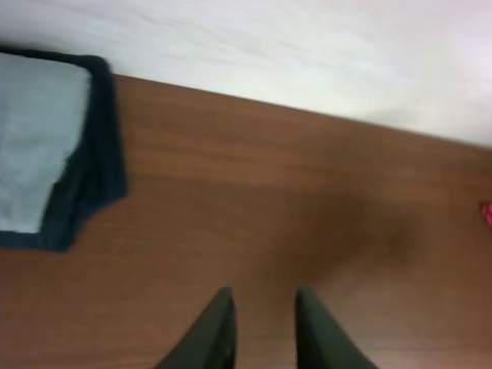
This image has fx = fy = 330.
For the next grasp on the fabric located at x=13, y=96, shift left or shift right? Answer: left
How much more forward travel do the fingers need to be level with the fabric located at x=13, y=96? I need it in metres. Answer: 0.298
